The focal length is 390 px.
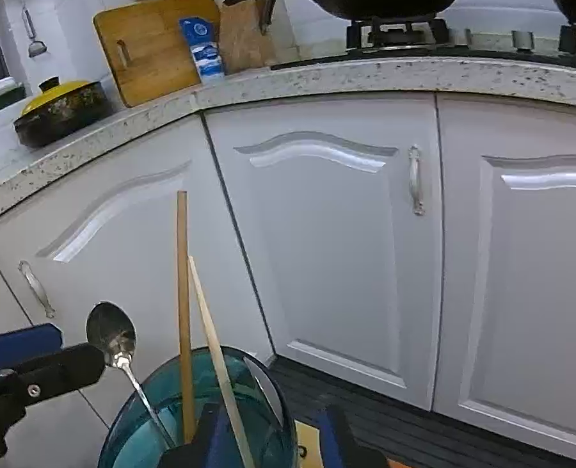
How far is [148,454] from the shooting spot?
0.205m

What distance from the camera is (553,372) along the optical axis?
21.18 inches

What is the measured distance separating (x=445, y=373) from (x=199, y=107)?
0.700 m

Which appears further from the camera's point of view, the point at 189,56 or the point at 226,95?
the point at 189,56

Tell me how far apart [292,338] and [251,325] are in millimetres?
109

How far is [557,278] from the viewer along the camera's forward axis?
47.8 cm

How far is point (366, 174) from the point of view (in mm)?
610

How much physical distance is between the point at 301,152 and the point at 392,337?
397 millimetres

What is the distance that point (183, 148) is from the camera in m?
0.727

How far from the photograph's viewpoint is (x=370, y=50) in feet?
2.350

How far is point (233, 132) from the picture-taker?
0.728m

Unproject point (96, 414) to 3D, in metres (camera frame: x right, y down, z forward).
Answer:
(-0.359, 0.324, 0.617)

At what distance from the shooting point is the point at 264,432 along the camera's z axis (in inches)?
7.86

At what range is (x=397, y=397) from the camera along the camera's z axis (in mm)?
819

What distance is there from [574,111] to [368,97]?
0.285 meters

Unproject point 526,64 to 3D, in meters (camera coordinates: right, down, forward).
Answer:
(0.274, -0.213, 0.371)

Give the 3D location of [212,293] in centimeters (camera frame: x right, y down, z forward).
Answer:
(-16.3, 12.8, 84.1)

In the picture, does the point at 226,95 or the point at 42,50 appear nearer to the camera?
the point at 226,95

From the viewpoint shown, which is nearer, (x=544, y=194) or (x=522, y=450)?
(x=544, y=194)

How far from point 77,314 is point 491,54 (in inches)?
28.61

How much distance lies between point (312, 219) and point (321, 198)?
55 millimetres

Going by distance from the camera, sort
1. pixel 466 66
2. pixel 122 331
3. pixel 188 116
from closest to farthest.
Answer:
1. pixel 122 331
2. pixel 466 66
3. pixel 188 116

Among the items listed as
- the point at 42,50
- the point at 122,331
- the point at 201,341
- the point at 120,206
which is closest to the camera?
the point at 122,331
